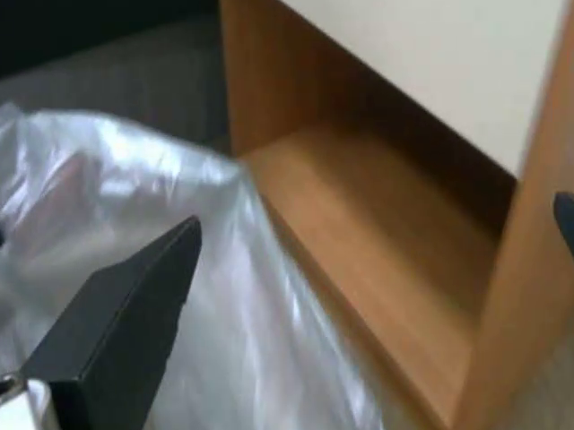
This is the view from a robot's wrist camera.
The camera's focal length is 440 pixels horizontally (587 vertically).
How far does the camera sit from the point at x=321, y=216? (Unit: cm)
54.6cm
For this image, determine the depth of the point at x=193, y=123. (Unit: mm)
696mm
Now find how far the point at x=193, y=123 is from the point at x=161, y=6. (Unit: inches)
6.5in
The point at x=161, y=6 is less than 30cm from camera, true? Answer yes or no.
No
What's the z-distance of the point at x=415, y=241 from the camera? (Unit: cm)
51.2cm
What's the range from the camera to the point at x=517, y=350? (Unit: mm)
371mm
